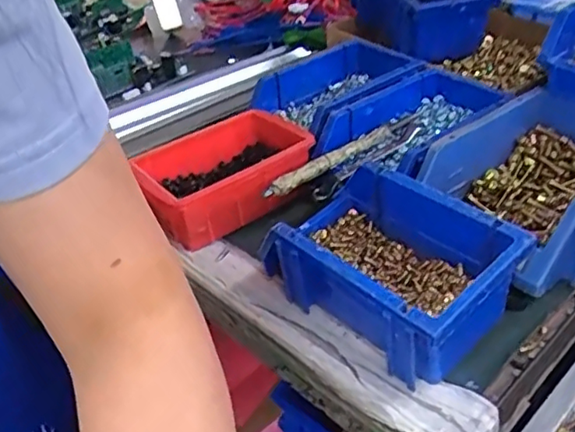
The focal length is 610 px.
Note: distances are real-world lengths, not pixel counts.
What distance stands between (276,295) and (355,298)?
95mm

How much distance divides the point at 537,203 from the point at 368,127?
166mm

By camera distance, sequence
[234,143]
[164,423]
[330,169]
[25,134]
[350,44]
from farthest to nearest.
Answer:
[350,44] > [234,143] > [330,169] > [164,423] > [25,134]

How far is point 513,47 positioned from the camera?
2.209ft

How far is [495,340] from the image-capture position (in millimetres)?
400

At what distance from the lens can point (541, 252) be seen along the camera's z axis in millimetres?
397

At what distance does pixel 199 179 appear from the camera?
1.854ft

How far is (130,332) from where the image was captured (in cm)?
26.0

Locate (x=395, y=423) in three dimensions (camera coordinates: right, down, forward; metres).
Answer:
(0.064, 0.122, 0.357)

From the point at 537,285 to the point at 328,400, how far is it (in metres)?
0.155

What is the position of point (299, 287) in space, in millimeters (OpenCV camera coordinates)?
(8, 49, 418)

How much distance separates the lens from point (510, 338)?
40.4cm

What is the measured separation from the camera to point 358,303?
1.243 ft

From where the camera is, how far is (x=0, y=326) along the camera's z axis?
0.493 meters

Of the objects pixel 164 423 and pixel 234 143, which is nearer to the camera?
pixel 164 423

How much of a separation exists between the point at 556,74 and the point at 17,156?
17.30 inches

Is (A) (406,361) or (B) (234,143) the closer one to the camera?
(A) (406,361)

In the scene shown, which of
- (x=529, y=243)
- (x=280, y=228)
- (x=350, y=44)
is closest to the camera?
(x=529, y=243)

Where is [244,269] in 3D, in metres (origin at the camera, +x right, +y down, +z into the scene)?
(-0.034, 0.042, 0.480)

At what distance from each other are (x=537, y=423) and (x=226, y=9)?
69.7 cm

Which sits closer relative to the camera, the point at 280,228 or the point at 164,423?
the point at 164,423

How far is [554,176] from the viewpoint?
1.637 ft

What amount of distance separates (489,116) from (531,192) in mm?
75
